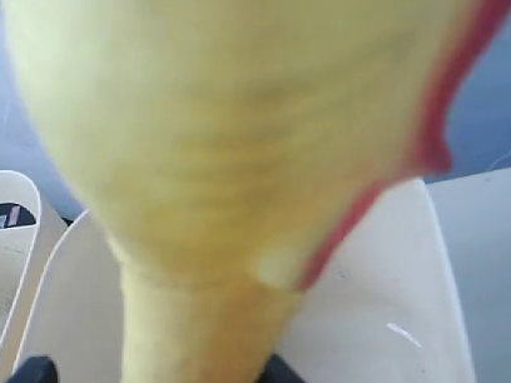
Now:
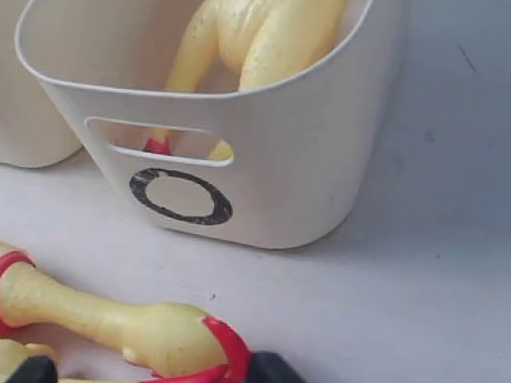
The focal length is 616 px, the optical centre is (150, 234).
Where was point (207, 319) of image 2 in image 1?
out of view
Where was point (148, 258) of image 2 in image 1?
out of view
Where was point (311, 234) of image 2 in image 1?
out of view
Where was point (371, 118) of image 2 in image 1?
out of view
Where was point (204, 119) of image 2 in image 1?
out of view
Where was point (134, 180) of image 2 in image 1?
out of view
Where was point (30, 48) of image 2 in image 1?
out of view
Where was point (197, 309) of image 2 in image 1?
out of view
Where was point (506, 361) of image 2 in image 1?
out of view
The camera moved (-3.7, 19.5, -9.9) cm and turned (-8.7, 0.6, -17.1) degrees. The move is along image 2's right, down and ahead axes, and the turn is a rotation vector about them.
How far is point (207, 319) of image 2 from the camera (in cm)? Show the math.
Same point in image 1: out of view, so can't triangulate
Depth by eye ~ 30.1 cm
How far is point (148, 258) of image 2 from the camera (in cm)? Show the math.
Same point in image 1: out of view, so can't triangulate
Depth by eye ~ 40.1 cm
